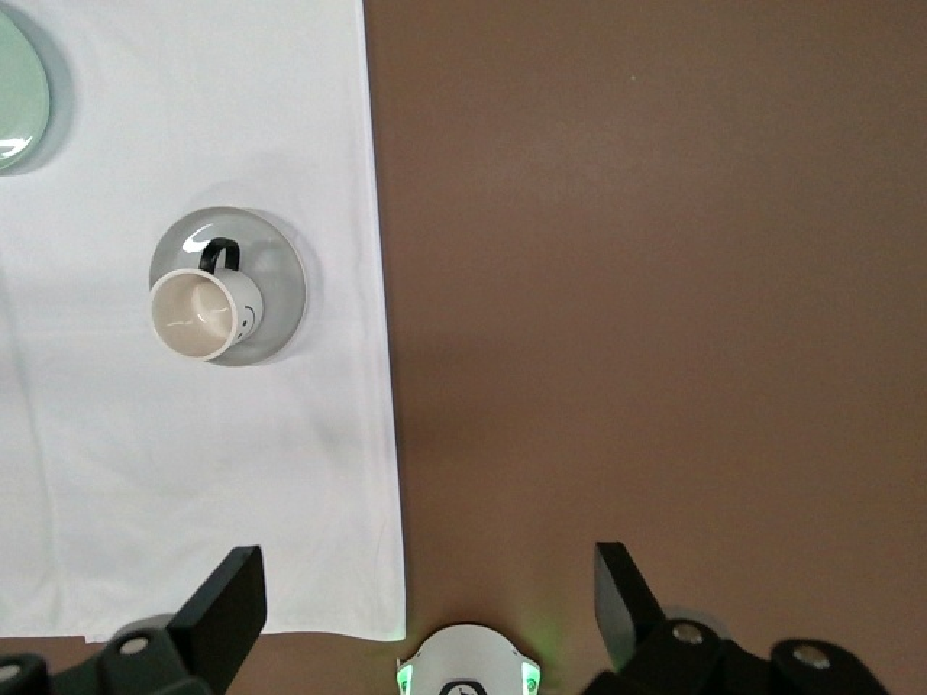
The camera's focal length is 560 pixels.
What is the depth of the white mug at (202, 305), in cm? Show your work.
Physical size ≈ 11.3 cm
Opposite edges: (157, 334), (248, 276)
Apparent size = √((248 - 157)² + (334 - 276)²) = 108 px
Depth = focal length · physical size / apparent size = 560 · 11.3 / 108 = 58.6 cm
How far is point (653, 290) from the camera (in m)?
0.635
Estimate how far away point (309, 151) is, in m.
0.623
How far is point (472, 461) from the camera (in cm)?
68.2
